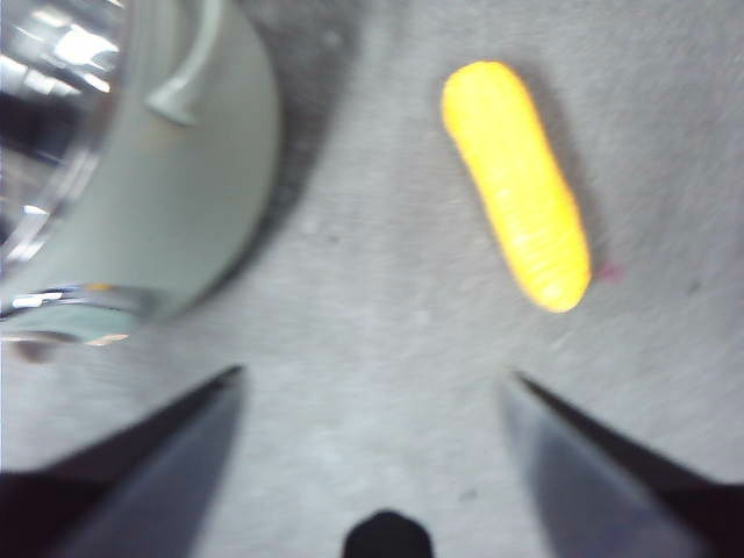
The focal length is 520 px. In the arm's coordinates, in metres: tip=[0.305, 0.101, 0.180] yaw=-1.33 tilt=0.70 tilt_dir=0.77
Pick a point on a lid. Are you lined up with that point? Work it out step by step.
Lid: pixel (63, 45)
Going straight down, the gripper lands at: (506, 399)
Offset right in the image: about -0.240 m
Offset up in the image: about 0.206 m
Image right, in the arm's axes = (cos(yaw), sin(yaw)) = (cos(-1.33), sin(-1.33)) = (0.238, -0.971)
Image up, in the arm's axes = (-sin(yaw), cos(yaw)) = (0.971, 0.238)
Move = offset right * image right + offset up * image up = -0.240 * (0.238, -0.971) + 0.206 * (0.971, 0.238) = (0.143, 0.282) m
New position = tip + move = (0.305, 0.101) + (0.143, 0.282) = (0.448, 0.383) m
Distance to move = sqrt(0.143^2 + 0.282^2) = 0.316 m
Lined up (within 0.02 m)? 0.316 >= 0.02, so no
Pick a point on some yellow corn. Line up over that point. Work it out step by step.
Yellow corn: pixel (492, 121)
Going straight down, the gripper lands at: (506, 399)
Offset right in the image: about 0.006 m (measured in the arm's xy plane; from this camera angle, the point appears left of the landing spot)
Offset up in the image: about 0.137 m
Image right, in the arm's axes = (cos(yaw), sin(yaw)) = (cos(-1.33), sin(-1.33)) = (0.238, -0.971)
Image up, in the arm's axes = (-sin(yaw), cos(yaw)) = (0.971, 0.238)
Move = offset right * image right + offset up * image up = 0.006 * (0.238, -0.971) + 0.137 * (0.971, 0.238) = (0.134, 0.027) m
New position = tip + move = (0.305, 0.101) + (0.134, 0.027) = (0.439, 0.128) m
Distance to move = sqrt(0.134^2 + 0.027^2) = 0.137 m
Already lined up (within 0.02 m)? 0.137 >= 0.02, so no
